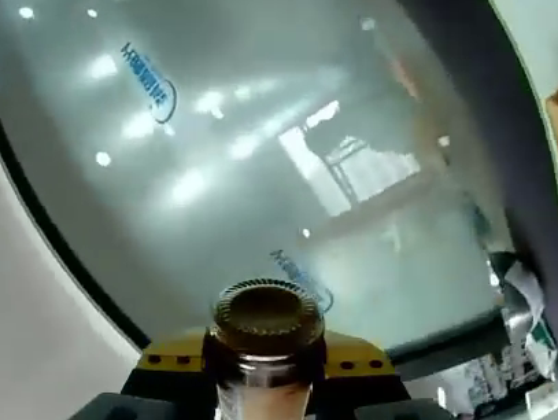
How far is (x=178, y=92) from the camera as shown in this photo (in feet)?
2.00

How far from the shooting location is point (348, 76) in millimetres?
509

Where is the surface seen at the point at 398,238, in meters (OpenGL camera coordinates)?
(0.280, -0.068, -0.640)

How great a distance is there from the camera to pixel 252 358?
78 millimetres

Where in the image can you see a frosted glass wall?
(225,129)

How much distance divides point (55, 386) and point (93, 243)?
0.78 m

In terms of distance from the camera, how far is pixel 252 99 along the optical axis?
0.58 metres

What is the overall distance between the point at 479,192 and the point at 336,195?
13.25 inches

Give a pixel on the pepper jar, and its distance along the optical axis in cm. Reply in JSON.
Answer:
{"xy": [265, 383], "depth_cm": 8.0}

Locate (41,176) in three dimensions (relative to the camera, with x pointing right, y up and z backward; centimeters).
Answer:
(-102.4, 12.9, -94.0)

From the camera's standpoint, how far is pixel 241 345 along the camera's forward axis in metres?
0.08

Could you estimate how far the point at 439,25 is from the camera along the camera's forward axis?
29.8 cm

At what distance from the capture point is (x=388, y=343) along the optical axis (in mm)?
810

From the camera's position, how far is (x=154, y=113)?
2.135ft

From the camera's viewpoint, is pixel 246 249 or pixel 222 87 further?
pixel 246 249

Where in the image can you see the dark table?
(458, 6)

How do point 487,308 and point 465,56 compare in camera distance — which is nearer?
point 465,56

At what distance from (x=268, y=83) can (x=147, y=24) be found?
0.35 metres

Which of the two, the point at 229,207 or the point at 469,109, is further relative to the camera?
the point at 229,207

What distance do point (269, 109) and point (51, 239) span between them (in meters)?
1.25
